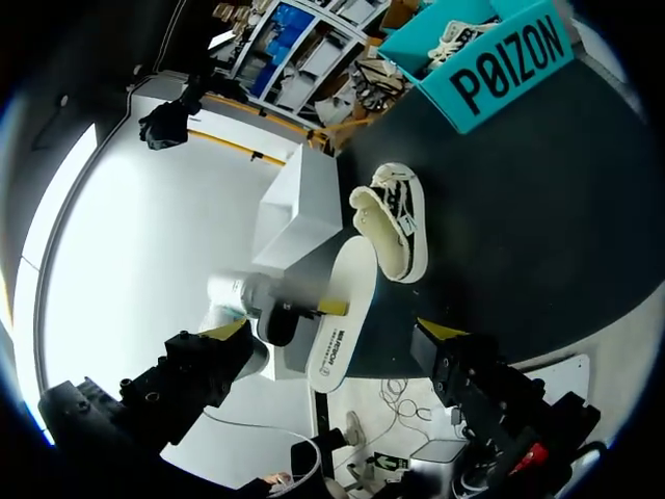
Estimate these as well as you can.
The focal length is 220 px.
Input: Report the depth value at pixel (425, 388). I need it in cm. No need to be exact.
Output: Its depth is about 94 cm.
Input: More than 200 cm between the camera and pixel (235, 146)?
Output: nope
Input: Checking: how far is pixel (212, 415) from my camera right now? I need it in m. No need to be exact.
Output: It's 1.04 m away.
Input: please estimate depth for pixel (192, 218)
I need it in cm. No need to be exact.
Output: Estimated at 144 cm.
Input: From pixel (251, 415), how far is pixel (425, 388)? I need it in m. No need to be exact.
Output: Approximately 1.25 m.
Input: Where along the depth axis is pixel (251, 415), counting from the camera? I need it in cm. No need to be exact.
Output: Approximately 120 cm.
